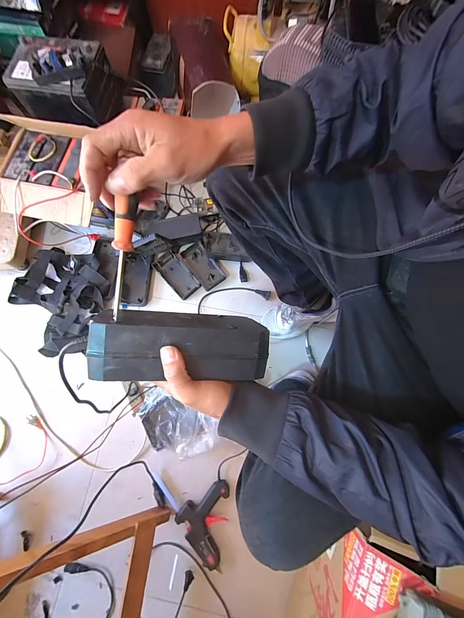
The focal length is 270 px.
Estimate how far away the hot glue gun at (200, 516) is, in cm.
75.1
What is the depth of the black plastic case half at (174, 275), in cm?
93.5
